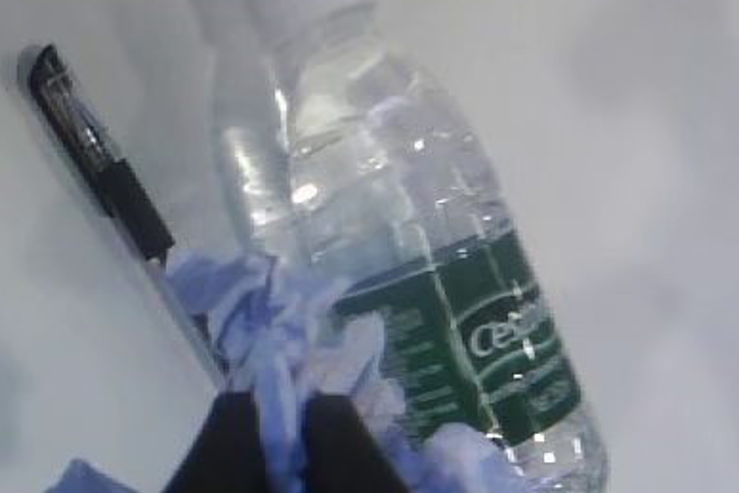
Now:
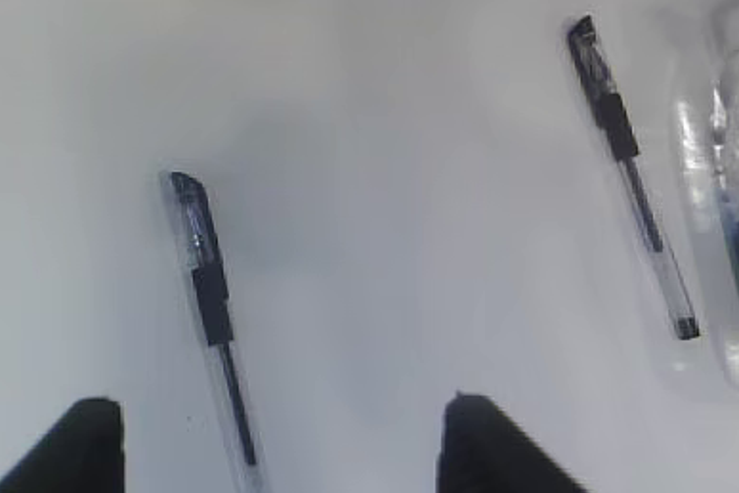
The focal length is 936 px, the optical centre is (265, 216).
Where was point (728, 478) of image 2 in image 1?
out of view
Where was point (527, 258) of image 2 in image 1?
[34, 468]
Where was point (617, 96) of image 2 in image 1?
[124, 165]
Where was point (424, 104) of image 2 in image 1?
out of view
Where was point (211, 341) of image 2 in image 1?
out of view
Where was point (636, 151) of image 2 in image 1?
[170, 241]
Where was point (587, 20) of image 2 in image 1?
[49, 53]
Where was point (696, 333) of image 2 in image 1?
hidden
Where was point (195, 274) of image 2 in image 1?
out of view
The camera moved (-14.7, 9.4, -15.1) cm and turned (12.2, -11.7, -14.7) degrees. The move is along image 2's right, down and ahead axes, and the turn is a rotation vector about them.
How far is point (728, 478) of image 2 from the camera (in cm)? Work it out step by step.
Match in image 1: out of view, so can't triangulate
Estimated depth: about 40.0 cm
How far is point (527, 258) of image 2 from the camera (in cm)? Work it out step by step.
Match in image 1: (34, 468)
Lens distortion: small
Corrected for the turn = (34, 468) rotated by (-12.2, 11.7, 14.7) degrees = (134, 635)
Shift in x = 134 - 527 = -393 px
Pixels from centre = 134 - 265 = -131 px
Depth = (focal length * move right - pixels from centre * move ahead) / shift = (936 * (-14.7) - (-131) * (-15.1)) / (-393) = (-13759.2 - 1978.1) / (-393) = -15737.3 / (-393) = 40.0 cm
